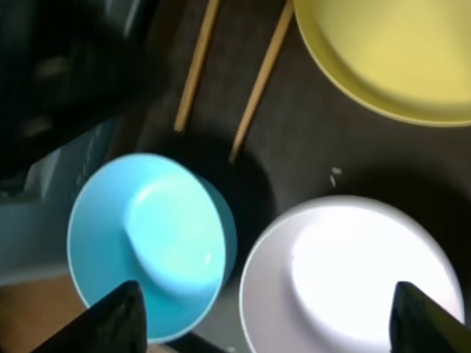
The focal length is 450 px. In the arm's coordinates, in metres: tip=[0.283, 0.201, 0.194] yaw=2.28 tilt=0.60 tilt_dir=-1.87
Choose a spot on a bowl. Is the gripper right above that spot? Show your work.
Bowl: pixel (151, 229)
Going straight down, the gripper lands at: (369, 234)
Gap right in the picture ≈ -0.162 m
Gap up in the picture ≈ -0.005 m
Picture right, in the arm's axes = (cos(yaw), sin(yaw)) = (cos(2.28), sin(2.28)) = (-0.651, 0.759)
Picture up, in the arm's axes = (-sin(yaw), cos(yaw)) = (-0.759, -0.651)
Move = gap right · picture right + gap up · picture up = -0.162 · (-0.651, 0.759) + (-0.005) · (-0.759, -0.651) = (0.109, -0.120) m
Target = tip + move = (0.283, 0.201) + (0.109, -0.120) = (0.392, 0.081) m
Length of the move = √(0.109² + (-0.120)²) = 0.162 m
Lined up (within 0.02 m)? 0.162 ≥ 0.02, so no
